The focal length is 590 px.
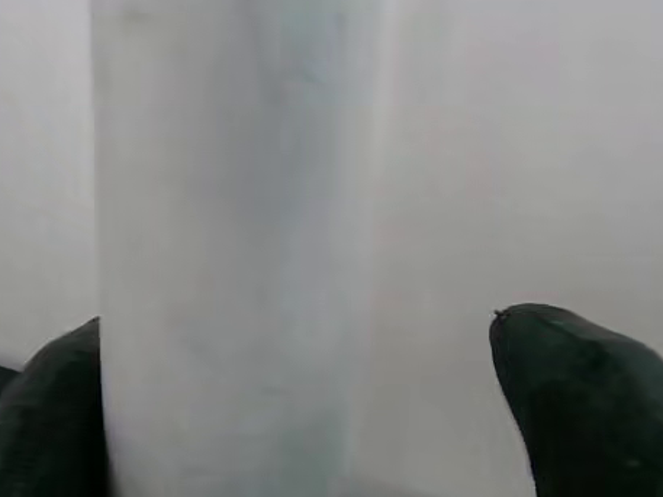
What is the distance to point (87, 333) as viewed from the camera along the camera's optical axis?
7.7 cm

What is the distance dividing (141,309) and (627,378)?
5.7cm

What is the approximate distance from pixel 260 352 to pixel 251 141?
23 mm

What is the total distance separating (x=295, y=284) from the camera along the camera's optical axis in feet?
0.212

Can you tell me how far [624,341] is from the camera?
7.7cm

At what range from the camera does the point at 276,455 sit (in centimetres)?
6.8

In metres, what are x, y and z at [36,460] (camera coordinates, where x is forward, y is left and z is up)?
(0.058, 0.030, -0.022)

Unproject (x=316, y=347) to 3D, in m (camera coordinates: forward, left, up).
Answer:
(0.070, 0.002, -0.012)

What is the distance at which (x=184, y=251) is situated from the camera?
0.061 m

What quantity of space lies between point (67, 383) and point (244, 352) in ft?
0.073

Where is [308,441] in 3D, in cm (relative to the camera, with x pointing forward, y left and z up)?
(7.0, 0.3, -2.3)

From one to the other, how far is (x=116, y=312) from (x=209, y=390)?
14 millimetres

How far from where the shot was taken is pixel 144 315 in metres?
0.064

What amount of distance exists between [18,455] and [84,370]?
1.4cm

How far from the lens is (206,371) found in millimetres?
64

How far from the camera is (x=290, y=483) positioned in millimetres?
69

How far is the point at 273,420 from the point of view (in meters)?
0.067
